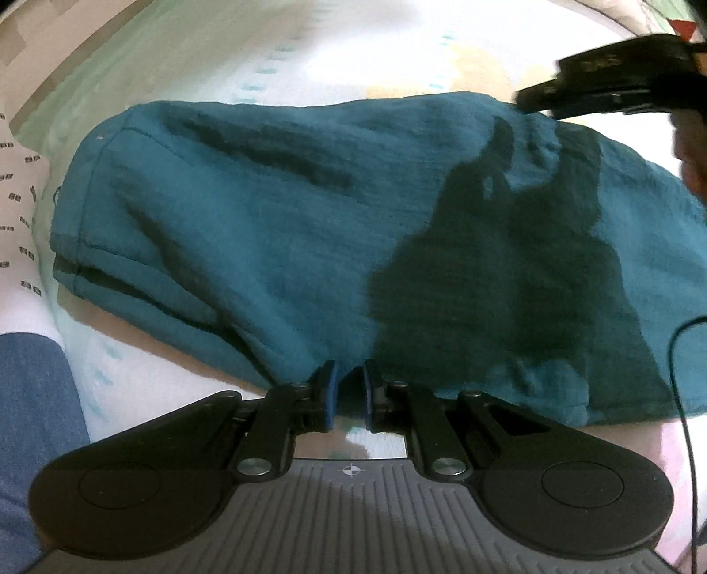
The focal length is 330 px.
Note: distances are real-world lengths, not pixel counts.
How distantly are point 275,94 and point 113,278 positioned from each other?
0.18 meters

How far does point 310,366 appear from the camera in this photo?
0.474 ft

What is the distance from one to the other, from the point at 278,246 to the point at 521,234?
0.414 feet

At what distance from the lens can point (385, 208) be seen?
16.0 cm

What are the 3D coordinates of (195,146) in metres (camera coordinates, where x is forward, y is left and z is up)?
(0.166, 0.090, 0.087)

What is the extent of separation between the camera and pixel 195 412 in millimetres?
78

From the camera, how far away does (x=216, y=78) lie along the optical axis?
0.771ft

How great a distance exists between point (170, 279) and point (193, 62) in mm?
261

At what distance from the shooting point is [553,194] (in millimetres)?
160

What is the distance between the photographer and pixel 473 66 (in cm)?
22.9

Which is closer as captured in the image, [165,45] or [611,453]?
[611,453]

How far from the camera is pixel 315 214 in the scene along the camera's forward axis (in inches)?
6.32

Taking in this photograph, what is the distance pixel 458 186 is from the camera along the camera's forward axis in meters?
0.16

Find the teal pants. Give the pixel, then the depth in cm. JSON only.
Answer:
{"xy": [274, 229], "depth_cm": 15.9}

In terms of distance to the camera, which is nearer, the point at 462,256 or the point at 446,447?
the point at 446,447

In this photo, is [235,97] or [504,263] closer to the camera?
[504,263]

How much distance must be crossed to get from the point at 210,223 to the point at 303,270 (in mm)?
52

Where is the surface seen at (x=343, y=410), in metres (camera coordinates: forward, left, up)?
(0.144, 0.002, -0.052)

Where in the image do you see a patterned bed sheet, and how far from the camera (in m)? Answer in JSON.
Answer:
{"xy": [309, 53], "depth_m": 0.238}
